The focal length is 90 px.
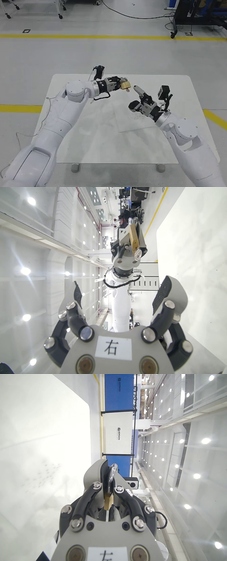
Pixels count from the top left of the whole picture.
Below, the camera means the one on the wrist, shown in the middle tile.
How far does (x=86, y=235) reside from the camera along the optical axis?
502.8 centimetres

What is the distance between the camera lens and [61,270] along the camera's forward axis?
11.443 feet

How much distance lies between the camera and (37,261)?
8.810ft

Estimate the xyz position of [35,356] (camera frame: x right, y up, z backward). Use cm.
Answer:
(-294.1, -293.8, -255.1)

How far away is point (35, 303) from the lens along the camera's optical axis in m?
2.605

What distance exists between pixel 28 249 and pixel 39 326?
2.720 metres

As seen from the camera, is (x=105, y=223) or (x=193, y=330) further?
(x=105, y=223)

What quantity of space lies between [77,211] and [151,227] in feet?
12.887

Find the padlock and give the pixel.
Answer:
(133,236)

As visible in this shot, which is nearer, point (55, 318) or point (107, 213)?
point (55, 318)

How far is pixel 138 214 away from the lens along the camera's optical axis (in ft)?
13.974

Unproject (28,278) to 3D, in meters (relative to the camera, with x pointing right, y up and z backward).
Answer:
(-2.744, -0.089, -2.417)

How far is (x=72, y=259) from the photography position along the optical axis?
4052 mm

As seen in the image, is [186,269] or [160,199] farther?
[160,199]

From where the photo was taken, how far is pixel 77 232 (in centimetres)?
432.1

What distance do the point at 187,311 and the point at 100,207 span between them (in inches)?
282.73

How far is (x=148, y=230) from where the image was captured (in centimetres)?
335.6

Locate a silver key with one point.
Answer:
[137,255]

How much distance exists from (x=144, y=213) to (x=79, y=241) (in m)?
3.505
